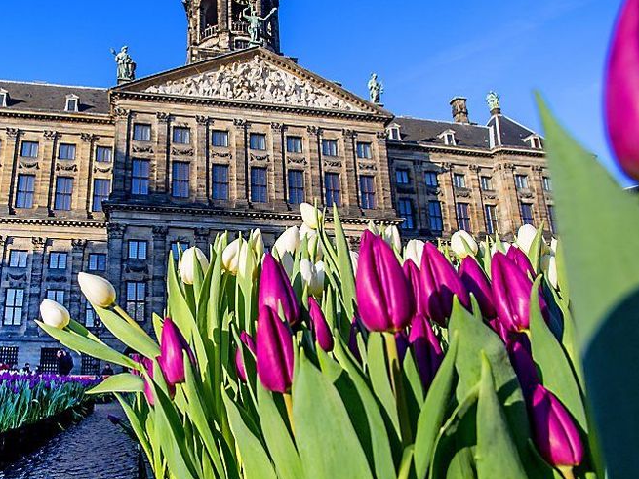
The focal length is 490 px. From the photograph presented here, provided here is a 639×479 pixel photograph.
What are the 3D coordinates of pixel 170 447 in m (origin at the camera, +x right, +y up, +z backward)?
(-0.43, -0.60, -1.37)

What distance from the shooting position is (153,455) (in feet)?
7.66

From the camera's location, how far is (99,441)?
6275 millimetres

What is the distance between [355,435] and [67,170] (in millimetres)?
31155

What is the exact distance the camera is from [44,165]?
27.2 m

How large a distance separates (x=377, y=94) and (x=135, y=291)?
22224 mm

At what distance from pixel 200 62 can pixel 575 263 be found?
2900cm

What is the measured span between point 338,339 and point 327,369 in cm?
13

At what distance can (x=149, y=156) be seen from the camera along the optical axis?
83.2 feet

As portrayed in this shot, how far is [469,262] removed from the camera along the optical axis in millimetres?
1254

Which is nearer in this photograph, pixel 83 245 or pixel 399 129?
pixel 83 245

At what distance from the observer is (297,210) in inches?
1068

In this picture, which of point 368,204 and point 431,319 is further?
point 368,204

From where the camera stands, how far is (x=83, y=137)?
28140mm

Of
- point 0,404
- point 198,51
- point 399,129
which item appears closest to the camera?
point 0,404

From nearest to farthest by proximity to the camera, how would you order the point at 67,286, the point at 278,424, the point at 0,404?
the point at 278,424, the point at 0,404, the point at 67,286

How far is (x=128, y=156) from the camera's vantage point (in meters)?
24.8

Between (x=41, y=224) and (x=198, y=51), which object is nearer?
(x=41, y=224)

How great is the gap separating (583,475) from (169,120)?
2763 cm

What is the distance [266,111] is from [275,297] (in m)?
28.0

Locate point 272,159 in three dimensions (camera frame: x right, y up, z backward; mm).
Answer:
(-2708, 4523, -27748)

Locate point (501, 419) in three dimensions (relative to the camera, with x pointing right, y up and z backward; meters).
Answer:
(0.24, -0.24, -0.67)

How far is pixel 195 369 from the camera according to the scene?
154 centimetres
